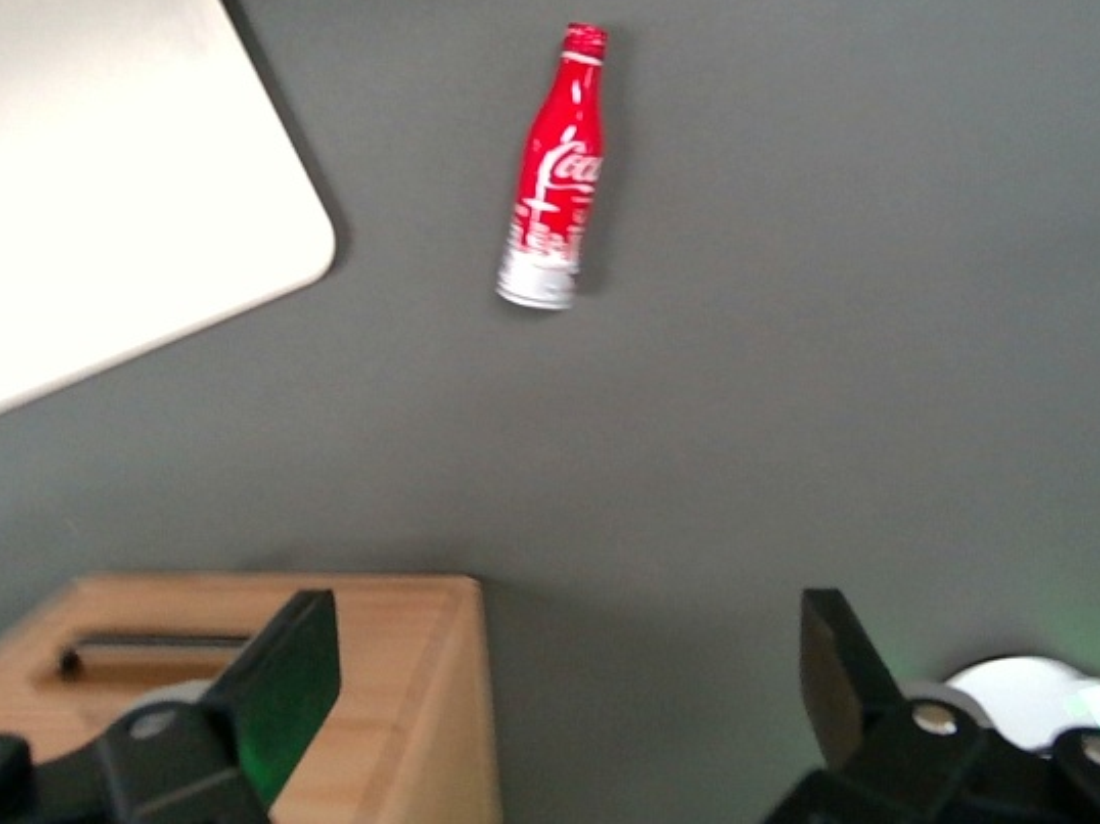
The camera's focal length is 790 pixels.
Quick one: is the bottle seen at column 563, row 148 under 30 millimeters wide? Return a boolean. False
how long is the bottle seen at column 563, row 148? 186 millimeters.
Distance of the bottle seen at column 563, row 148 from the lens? 509 millimeters.
